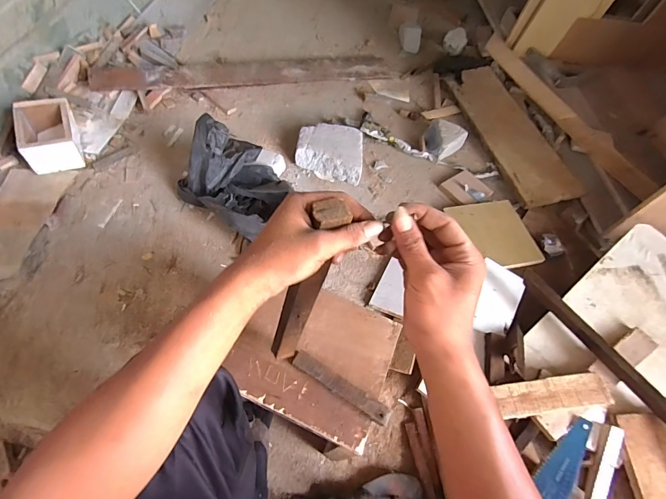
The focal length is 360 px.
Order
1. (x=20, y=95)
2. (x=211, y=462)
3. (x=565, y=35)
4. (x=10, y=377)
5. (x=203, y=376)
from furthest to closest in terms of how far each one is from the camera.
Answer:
(x=565, y=35)
(x=20, y=95)
(x=10, y=377)
(x=211, y=462)
(x=203, y=376)

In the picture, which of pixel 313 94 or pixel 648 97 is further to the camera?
pixel 648 97

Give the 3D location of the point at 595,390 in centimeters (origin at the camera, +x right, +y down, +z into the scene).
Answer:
(52.3, 28.4, 77.3)

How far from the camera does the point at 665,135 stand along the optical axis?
1232 millimetres

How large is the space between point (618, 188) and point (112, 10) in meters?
1.831

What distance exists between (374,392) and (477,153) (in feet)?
3.192

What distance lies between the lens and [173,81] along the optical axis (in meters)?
1.184

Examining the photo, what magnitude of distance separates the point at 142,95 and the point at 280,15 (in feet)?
2.491

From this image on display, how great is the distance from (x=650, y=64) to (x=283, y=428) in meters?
1.970

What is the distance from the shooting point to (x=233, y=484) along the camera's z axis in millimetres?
355

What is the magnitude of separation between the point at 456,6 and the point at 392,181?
4.186 ft

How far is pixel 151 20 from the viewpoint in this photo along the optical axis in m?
1.370

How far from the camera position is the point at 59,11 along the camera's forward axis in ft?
3.796

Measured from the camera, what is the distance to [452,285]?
12.07 inches

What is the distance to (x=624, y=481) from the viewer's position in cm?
74.3

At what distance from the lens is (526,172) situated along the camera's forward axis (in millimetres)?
1196

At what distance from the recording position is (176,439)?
28.5 cm

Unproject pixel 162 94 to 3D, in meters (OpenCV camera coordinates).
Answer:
(-0.567, -0.511, 1.170)

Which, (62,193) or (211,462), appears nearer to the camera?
(211,462)

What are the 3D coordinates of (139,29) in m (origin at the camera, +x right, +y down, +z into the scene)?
(-0.729, -0.824, 1.325)

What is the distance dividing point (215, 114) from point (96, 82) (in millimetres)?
375

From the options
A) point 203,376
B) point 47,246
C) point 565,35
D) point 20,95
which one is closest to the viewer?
point 203,376

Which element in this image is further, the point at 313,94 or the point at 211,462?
the point at 313,94
